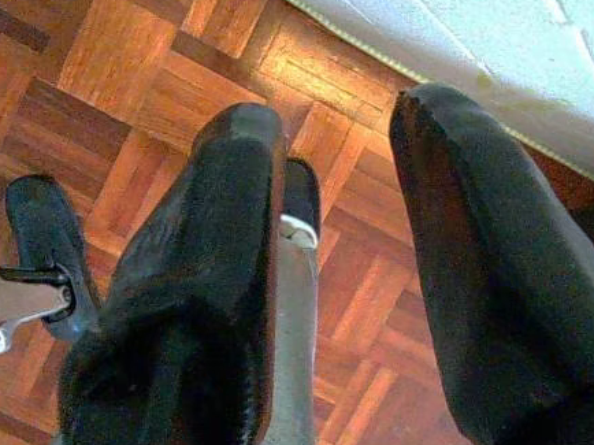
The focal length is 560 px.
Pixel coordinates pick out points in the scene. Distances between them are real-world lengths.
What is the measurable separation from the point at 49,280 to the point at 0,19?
0.312 metres

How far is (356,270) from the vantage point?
0.692m

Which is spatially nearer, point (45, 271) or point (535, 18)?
point (535, 18)

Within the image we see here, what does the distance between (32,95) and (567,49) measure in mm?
592

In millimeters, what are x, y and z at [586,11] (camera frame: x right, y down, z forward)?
(143, -104, 259)

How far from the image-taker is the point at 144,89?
0.658 metres

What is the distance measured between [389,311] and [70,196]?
1.368 ft

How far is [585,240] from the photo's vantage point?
6.5cm

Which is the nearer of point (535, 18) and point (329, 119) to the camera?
point (535, 18)

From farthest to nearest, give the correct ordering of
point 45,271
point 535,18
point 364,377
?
point 364,377, point 45,271, point 535,18

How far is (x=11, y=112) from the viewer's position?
2.210 ft

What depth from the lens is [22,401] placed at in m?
0.758

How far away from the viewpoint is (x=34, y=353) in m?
0.744

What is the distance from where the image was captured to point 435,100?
8.4 centimetres

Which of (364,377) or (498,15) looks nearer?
(498,15)

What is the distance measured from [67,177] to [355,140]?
1.146ft

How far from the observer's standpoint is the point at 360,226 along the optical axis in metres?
0.680

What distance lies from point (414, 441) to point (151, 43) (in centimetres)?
60.4

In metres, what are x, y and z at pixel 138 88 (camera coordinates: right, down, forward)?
(-0.185, -0.158, 0.659)

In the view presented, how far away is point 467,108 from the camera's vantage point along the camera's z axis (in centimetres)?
7.9

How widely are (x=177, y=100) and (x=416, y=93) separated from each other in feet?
1.976

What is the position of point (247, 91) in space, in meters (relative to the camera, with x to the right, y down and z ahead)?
(-0.058, -0.155, 0.650)

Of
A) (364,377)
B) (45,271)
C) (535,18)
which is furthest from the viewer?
(364,377)
